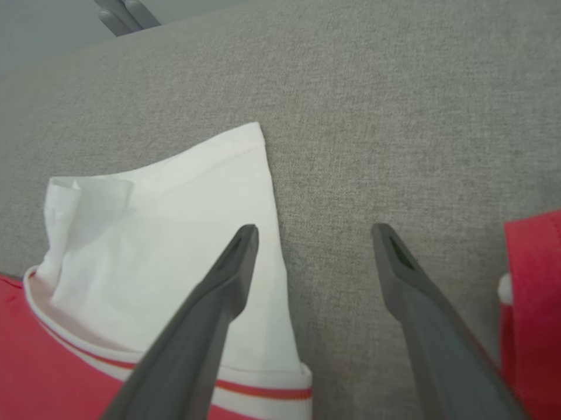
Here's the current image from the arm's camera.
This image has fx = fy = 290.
[request] The surface at (348, 172) and the surface at (463, 332): which is further from the camera?
[reply] The surface at (348, 172)
[request] Report the depth value at the white sleeve at pixel (164, 233).
[reply] 5.7 inches
[request] Depth reading at the surface at (109, 283)?
[reply] 5.4 inches
[request] Do you think the surface at (4, 381) or the surface at (504, 70) is closer to the camera?
[reply] The surface at (504, 70)
[request] In the actual world, the white sleeve at pixel (164, 233) is how far from the surface at (504, 70)?
[reply] 6.8 inches
[request] What's the depth of the surface at (294, 169) in this frame?
[reply] 5.4 inches
[request] Tell me the distance between the camera and the surface at (318, 67).
[reply] 6.1 inches
